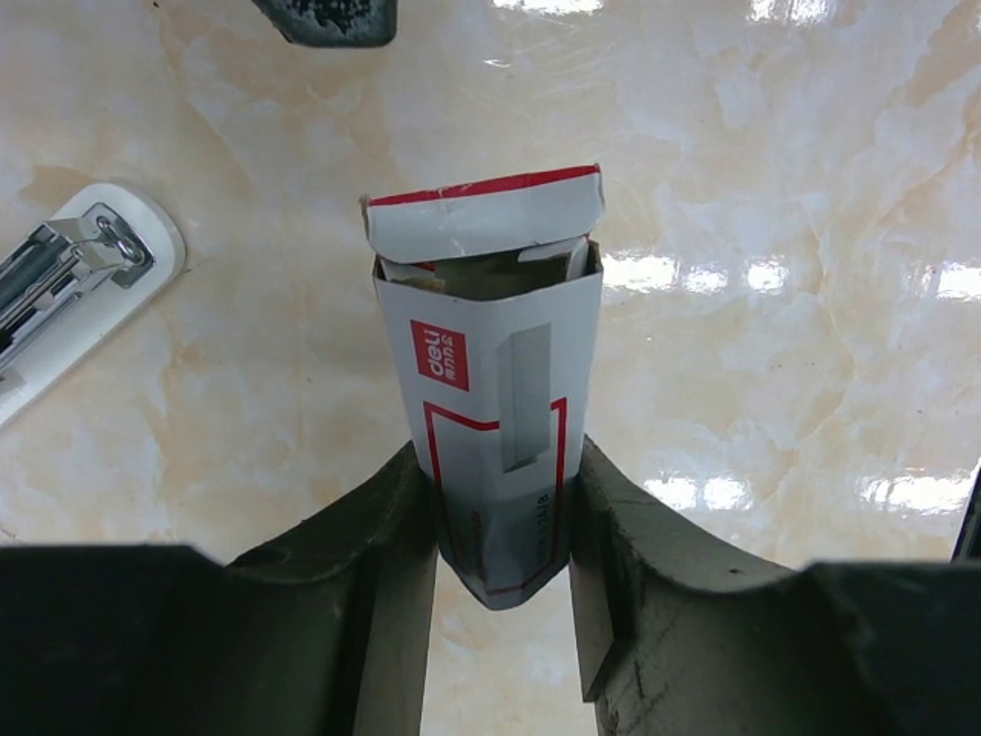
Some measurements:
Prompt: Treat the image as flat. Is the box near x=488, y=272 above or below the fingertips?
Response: above

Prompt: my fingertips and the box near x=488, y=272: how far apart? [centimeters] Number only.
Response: 7

